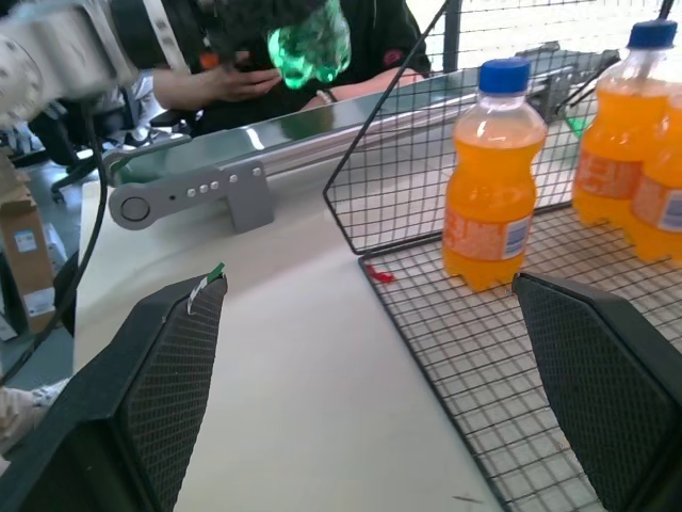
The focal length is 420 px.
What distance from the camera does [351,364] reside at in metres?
0.28

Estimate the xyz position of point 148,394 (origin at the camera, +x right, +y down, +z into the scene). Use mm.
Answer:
(-28, 21, 62)

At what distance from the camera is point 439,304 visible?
0.32 m

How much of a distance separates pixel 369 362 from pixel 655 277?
227 millimetres

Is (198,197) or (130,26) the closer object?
(130,26)

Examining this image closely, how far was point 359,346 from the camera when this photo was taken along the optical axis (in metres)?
0.29

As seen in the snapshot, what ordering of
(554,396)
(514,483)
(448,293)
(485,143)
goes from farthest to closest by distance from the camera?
(448,293) > (485,143) > (514,483) > (554,396)

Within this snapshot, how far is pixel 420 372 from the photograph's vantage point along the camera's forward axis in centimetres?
27.0

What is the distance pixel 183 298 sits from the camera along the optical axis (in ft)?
0.26

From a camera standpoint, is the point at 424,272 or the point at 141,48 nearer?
the point at 141,48

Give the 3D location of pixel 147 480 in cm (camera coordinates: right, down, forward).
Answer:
(-2.8, 3.3, 6.0)

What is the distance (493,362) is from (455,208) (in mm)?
107

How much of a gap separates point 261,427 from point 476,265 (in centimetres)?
18.6

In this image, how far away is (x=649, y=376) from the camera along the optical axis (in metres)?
0.06

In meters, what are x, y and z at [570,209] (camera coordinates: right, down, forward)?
(0.225, -0.043, 0.401)

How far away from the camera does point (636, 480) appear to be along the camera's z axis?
2.44 inches

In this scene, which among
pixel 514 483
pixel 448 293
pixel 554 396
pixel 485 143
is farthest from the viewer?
pixel 448 293

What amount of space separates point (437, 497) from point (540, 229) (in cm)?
26.2

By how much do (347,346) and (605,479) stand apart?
0.23 metres

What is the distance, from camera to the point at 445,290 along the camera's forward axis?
33.2 centimetres

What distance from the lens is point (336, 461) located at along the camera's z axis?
229 millimetres

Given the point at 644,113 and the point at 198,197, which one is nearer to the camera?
the point at 644,113

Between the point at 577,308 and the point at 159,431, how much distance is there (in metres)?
0.07
